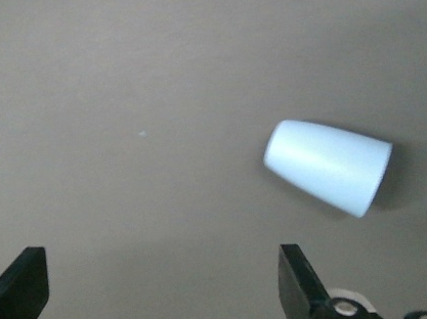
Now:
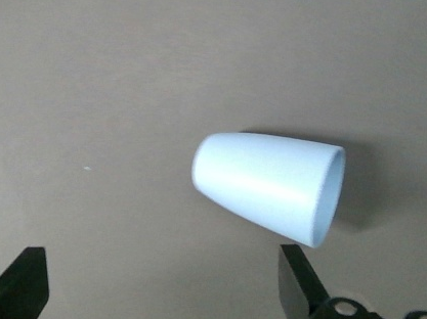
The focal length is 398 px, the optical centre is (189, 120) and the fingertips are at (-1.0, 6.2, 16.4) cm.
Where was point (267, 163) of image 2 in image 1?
[339, 150]
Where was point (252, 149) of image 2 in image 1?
[324, 138]
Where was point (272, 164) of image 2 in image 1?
[343, 151]
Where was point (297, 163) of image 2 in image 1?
[361, 153]
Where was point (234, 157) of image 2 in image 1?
[309, 142]
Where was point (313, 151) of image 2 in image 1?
[373, 146]
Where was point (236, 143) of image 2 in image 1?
[310, 131]
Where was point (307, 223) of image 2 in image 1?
[367, 198]
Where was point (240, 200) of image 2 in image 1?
[310, 178]
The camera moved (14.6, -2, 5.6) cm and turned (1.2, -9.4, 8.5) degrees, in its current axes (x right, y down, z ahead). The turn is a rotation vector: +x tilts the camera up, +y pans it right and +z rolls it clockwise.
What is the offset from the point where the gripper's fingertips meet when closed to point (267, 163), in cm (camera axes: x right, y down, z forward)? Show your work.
In image 1: (339, 150)
Lens distortion: small
With the camera's turn undone = (339, 150) rotated by (-1.2, 9.4, -8.5) degrees = (423, 132)
Disparity in x = 423 - 267 = 156 px
Pixels from centre = 423 - 189 = 234 px
Depth = (focal length · move right - pixels from centre · move ahead) / disparity = (398 · 14.6 - 234 · 5.6) / 156 = (5810.8 - 1310.4) / 156 = 4500.4 / 156 = 28.8 cm
Right of the camera = (x - centre x) · depth / focal length = (267 - 189) · 28.8 / 398 = 5.6 cm
Down from the camera = (y - centre y) · depth / focal length = (163 - 120) · 28.8 / 398 = 3.1 cm
From the fingertips = (right, down, depth) - fingertips = (5.6, 3.1, 28.8) - (-1.0, 6.2, 16.4) = (6.6, -3.1, 12.4) cm
Between the fingers? no
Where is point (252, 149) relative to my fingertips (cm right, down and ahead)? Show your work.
In image 1: (324, 138)
Lens distortion: small
With the camera's turn undone = (324, 138) rotated by (-1.2, 9.4, -8.5) degrees = (404, 121)
Disparity in x = 404 - 252 = 152 px
Pixels from centre = 404 - 189 = 215 px
Depth = (focal length · move right - pixels from centre · move ahead) / disparity = (398 · 14.6 - 215 · 5.6) / 152 = (5810.8 - 1204) / 152 = 4606.8 / 152 = 30.3 cm
Right of the camera = (x - centre x) · depth / focal length = (252 - 189) · 30.3 / 398 = 4.8 cm
Down from the camera = (y - centre y) · depth / focal length = (149 - 120) · 30.3 / 398 = 2.2 cm
From the fingertips = (right, down, depth) - fingertips = (4.8, 2.2, 30.3) - (-1.0, 6.2, 16.4) = (5.8, -4.0, 13.9) cm
Between the fingers? no
